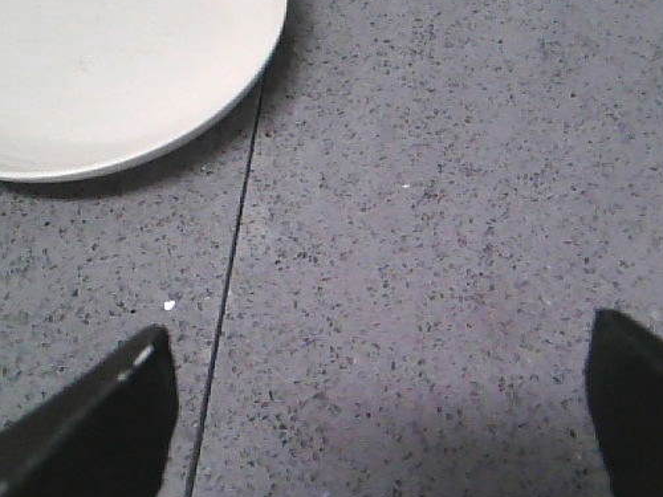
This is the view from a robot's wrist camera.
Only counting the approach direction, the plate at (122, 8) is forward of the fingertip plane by 26 centimetres.
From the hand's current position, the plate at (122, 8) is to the left.
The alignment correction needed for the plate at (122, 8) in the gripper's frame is 13 centimetres left and 4 centimetres up.
